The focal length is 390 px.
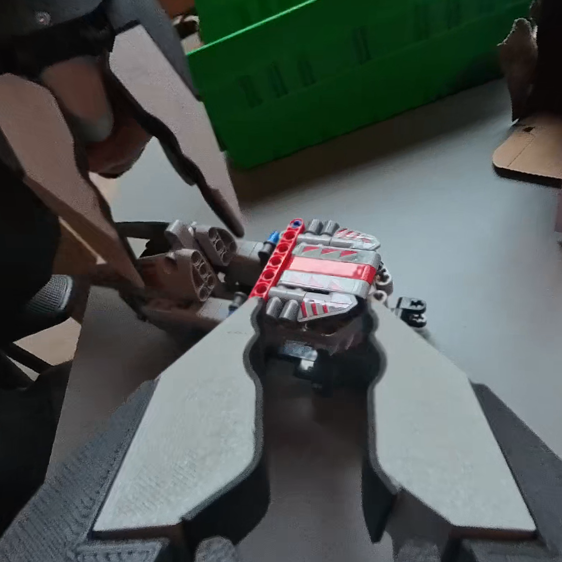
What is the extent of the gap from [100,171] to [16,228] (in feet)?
0.360

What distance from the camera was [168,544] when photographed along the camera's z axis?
0.057 m

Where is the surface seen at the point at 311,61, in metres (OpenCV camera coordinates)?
(0.026, -0.162, 0.328)

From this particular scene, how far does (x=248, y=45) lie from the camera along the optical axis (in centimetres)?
31.5

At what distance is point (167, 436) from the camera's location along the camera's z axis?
0.077 metres

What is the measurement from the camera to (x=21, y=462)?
28.6 centimetres

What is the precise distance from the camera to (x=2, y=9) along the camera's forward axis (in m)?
0.190

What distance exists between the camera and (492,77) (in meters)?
0.348

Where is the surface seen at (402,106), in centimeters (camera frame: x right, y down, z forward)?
(10.8, -14.7, 36.0)

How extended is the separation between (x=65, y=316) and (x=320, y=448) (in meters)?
0.352

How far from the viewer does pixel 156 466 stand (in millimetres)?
70

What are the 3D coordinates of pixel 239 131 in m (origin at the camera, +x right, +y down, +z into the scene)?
(-0.032, -0.122, 0.364)

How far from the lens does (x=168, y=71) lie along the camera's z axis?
8.06 inches

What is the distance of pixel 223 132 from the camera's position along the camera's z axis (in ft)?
1.190
